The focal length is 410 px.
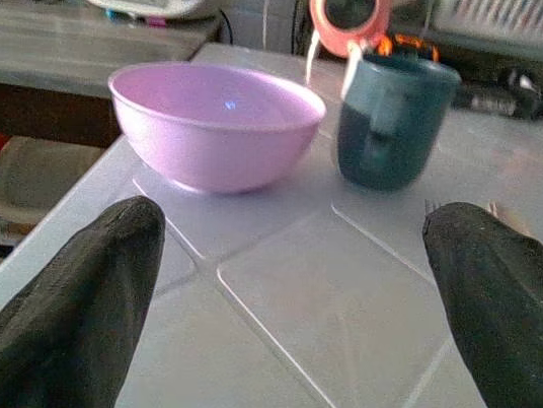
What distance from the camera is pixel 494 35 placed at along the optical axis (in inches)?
28.51

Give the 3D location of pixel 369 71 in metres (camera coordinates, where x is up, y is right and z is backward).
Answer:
(0.088, 0.065, -0.272)

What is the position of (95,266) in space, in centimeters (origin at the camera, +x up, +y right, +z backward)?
(-1.0, -2.9, -6.8)

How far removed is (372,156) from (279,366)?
0.558ft

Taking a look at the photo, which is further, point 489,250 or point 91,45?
point 91,45

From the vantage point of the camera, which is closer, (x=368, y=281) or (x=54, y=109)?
(x=368, y=281)

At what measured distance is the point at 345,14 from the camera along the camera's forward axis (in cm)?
68.2

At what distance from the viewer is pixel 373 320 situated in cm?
19.2

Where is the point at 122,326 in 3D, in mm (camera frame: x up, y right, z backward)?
(-22, -27, -75)

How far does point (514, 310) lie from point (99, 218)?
0.078 meters

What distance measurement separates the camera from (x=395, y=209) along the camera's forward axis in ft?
0.953

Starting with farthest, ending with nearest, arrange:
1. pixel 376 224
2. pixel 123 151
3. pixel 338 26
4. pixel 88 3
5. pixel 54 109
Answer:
pixel 88 3 → pixel 338 26 → pixel 54 109 → pixel 123 151 → pixel 376 224

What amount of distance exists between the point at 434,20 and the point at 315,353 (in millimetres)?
724

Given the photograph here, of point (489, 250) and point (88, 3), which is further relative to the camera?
point (88, 3)

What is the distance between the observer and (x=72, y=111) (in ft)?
1.567

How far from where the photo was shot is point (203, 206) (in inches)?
9.99

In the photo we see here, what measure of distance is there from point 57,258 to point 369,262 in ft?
0.603

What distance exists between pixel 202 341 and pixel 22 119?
1.497 feet

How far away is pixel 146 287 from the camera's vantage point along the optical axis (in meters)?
0.089

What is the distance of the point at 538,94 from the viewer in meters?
0.613

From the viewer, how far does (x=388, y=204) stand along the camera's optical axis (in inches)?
11.60

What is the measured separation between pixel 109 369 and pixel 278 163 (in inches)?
6.74

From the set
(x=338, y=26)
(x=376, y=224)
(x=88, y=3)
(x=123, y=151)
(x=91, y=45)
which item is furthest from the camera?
(x=88, y=3)
